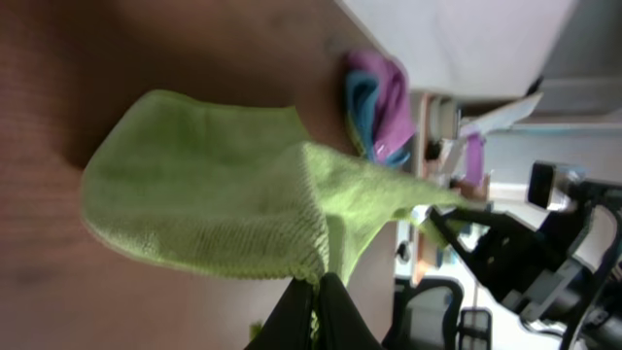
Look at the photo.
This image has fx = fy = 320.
Input: closer to camera: the spot at column 431, row 127 or the spot at column 542, row 44?
Output: the spot at column 542, row 44
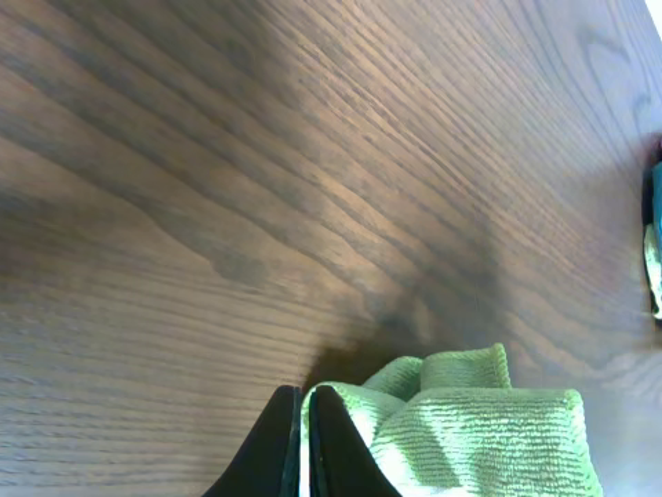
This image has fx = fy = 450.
Input: closer to camera: the spot at column 635, row 210 or the spot at column 65, row 51?
Output: the spot at column 65, row 51
